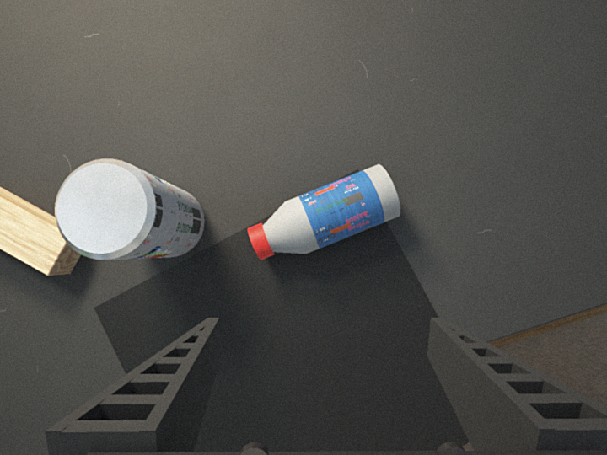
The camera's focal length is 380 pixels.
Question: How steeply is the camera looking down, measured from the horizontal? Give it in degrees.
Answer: 86

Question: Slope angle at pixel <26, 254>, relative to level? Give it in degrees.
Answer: 0

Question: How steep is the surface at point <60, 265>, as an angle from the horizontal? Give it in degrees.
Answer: 90

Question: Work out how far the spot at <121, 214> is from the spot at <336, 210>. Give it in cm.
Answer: 15.9

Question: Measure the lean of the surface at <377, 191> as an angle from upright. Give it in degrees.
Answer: 88

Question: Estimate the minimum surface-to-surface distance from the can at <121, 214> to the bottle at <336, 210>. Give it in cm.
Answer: 4.6

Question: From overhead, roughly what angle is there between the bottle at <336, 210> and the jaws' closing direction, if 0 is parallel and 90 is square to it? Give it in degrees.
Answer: 22

